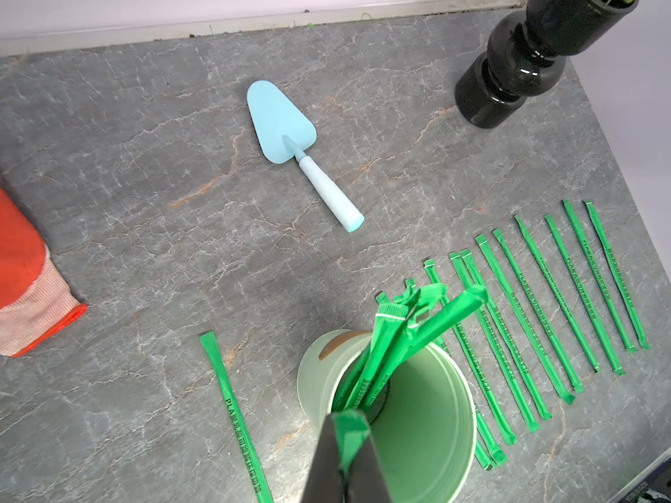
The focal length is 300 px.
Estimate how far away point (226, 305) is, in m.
0.323
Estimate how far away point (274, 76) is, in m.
0.388
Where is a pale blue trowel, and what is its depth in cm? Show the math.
Position in the image: (284, 127)
Edge pixels: (247, 96), (364, 218)
Size in the image = sqrt((364 - 247)^2 + (218 - 96)^2) = 169 px
True size ≈ 19.4 cm
Distance from the camera = focal length * true size / size in the image = 300 * 19.4 / 169 = 34.4 cm
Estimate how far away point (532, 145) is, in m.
0.477
